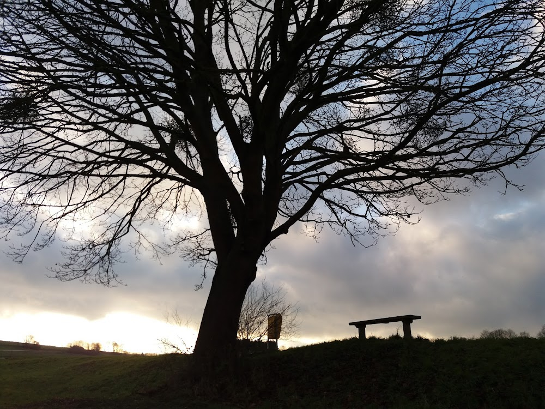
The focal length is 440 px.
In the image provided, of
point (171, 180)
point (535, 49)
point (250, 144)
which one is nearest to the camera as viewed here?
point (535, 49)

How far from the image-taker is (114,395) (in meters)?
10.1

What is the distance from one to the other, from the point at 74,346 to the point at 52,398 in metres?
19.5

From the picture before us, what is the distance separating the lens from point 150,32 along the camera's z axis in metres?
7.71

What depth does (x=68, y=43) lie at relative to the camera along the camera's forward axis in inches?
311

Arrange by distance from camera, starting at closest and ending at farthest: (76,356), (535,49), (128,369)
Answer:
(535,49) < (128,369) < (76,356)

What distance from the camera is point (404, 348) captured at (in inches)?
346

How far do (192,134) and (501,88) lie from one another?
6.73 metres

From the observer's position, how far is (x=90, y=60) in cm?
722

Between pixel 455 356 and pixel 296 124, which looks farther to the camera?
pixel 296 124

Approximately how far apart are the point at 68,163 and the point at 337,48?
248 inches

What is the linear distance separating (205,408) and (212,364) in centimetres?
117

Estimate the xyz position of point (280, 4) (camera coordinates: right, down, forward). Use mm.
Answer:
(133, -3366, 7406)

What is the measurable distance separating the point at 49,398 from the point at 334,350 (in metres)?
6.17

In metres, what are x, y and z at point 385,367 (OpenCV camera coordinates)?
(2.06, 2.99, 8.06)

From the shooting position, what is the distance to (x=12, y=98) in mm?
7824

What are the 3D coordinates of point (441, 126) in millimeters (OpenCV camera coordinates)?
(3624, -1663, 9438)

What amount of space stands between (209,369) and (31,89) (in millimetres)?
6183

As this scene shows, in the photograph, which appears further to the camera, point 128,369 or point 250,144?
point 128,369

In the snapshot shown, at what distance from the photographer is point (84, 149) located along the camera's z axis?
8961 mm

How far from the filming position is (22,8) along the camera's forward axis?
7.25 meters

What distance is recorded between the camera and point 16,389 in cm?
1235

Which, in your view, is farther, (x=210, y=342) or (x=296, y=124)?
(x=296, y=124)
